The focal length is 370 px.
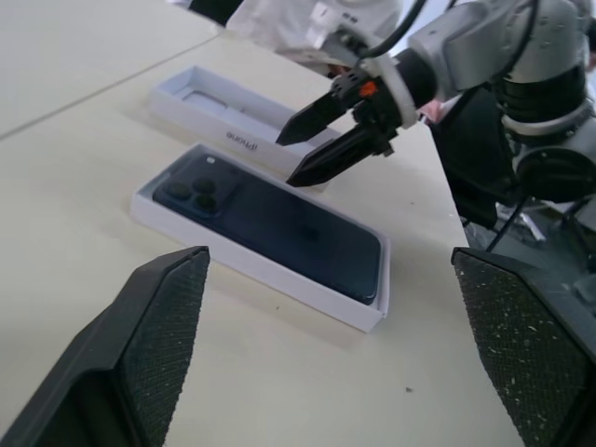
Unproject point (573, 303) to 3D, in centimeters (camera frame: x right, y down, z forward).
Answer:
(5.0, 1.4, 6.6)

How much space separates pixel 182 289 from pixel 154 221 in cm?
15.3

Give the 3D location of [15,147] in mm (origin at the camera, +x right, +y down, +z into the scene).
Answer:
(-181, -50, 233)

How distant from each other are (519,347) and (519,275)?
0.048ft

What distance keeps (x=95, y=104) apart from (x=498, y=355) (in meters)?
0.342

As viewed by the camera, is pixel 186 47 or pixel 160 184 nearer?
pixel 160 184

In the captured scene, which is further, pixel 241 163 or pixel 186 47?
pixel 186 47

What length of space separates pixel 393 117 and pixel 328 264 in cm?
12.5

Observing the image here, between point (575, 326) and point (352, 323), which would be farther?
point (352, 323)

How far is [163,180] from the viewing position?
232 millimetres

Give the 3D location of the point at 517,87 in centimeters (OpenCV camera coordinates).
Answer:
(17.5, -11.0, 28.9)

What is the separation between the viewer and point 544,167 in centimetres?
31.8

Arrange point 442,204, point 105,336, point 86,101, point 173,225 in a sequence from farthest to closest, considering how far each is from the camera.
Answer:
point 442,204 → point 86,101 → point 173,225 → point 105,336

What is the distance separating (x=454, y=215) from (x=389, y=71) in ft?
0.715

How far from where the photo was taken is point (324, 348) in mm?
215

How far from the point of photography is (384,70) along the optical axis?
0.269 metres

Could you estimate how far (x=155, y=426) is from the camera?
6.8 centimetres

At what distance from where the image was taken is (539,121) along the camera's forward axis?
300 mm

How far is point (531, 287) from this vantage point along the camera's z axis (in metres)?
0.070

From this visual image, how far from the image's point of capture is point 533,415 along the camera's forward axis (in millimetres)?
69

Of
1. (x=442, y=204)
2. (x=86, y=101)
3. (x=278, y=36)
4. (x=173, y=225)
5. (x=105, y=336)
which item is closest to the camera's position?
(x=105, y=336)

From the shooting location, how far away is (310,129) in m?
0.317

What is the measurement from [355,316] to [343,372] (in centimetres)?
3.5
